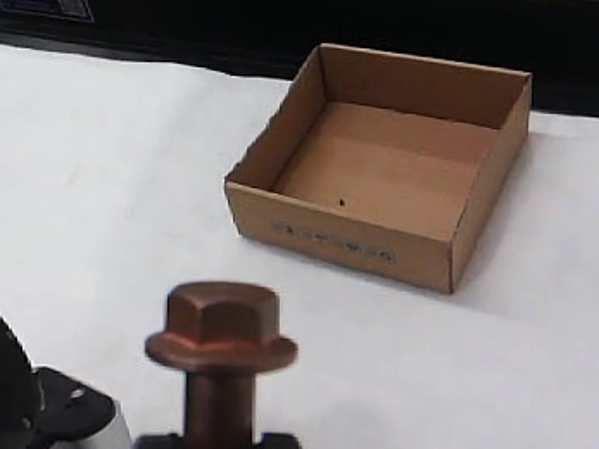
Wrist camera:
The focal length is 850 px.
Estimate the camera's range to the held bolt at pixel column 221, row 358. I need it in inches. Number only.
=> 3.9
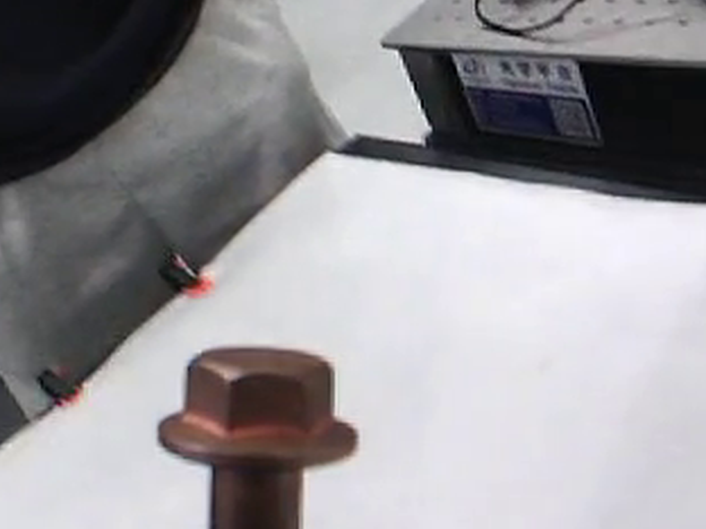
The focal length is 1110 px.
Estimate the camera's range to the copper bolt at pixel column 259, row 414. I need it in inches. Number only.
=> 4.1
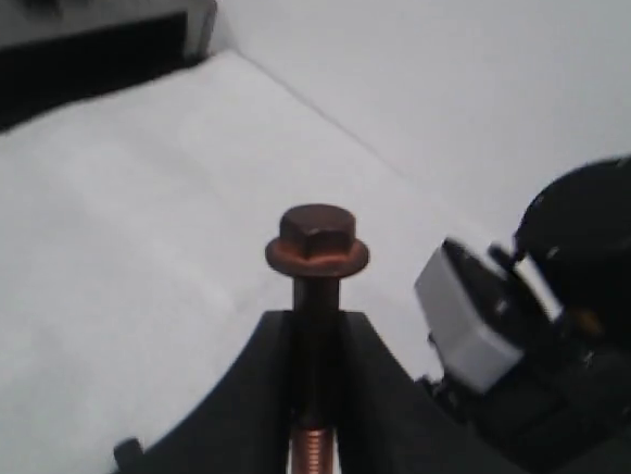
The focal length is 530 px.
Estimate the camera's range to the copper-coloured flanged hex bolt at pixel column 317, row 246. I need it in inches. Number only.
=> 3.7
